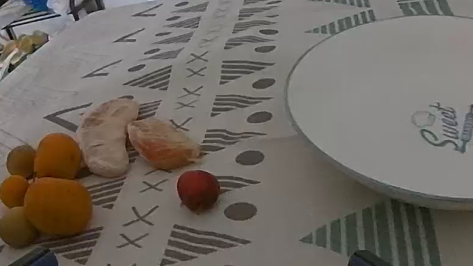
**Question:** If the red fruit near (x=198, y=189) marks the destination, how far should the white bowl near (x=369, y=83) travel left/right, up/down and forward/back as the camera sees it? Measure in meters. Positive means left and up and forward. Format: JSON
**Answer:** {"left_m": 0.123, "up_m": -0.070, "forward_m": -0.045}

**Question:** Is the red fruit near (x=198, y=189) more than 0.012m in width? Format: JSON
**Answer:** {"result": true}

